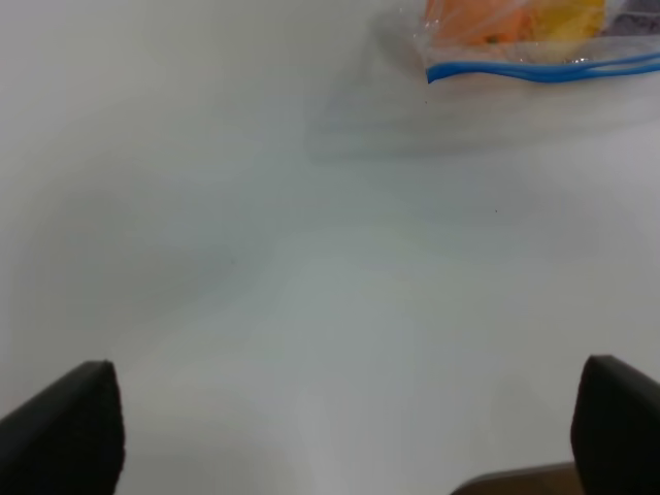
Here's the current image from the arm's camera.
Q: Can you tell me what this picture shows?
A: A mostly bare, pale surface is seen from above, with part of a clear zip bag holding colourful items at the top right and dark gripper tips at the lower corners.
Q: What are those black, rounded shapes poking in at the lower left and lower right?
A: The gripper's fingers
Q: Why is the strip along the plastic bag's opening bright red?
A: The strip along the bag's opening is actually blue, not red.
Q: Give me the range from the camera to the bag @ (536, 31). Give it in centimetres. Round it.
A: 51 cm
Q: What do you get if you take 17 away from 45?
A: Taking 17 away from 45 leaves 28.
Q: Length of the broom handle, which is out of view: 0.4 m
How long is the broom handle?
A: 0.4 m
